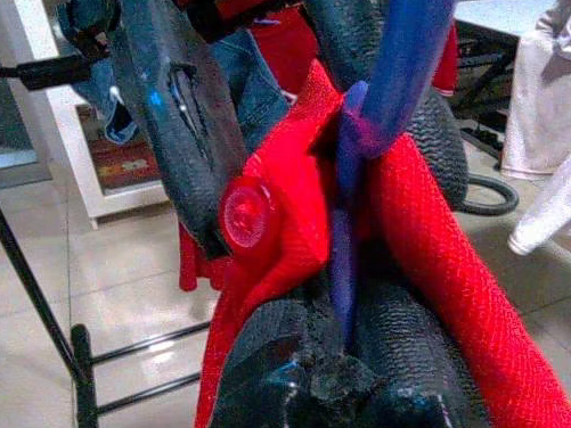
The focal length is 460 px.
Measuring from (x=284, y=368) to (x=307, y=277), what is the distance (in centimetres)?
1.6

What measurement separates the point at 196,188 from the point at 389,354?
44 millimetres

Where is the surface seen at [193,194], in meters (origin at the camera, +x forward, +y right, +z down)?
(0.083, -0.017, -0.004)

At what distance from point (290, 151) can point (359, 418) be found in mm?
39

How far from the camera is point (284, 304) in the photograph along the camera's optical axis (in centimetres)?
6.7

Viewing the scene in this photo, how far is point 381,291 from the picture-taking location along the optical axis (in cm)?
6.9

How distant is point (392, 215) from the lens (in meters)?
0.065

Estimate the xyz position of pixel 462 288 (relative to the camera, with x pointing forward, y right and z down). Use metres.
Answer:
(0.064, 0.025, 0.011)

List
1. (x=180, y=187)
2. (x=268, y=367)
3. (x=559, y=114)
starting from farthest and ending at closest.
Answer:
(x=559, y=114)
(x=180, y=187)
(x=268, y=367)

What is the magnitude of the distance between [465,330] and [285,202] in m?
0.032

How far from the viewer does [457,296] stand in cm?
6.5

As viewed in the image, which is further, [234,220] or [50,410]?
[50,410]

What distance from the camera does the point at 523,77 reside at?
28.41 inches

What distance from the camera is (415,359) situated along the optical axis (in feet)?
0.197

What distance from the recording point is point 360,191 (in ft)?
0.227

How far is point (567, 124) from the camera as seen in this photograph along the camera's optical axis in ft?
2.181

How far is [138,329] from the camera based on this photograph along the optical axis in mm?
1081

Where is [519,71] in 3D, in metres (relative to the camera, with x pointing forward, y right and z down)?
(0.729, 0.377, -0.231)

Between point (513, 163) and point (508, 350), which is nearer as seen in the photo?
point (508, 350)

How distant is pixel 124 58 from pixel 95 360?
3.425 feet

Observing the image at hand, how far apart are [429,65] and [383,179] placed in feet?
0.058

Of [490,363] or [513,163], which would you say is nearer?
[490,363]

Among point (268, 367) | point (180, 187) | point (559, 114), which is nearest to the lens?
point (268, 367)
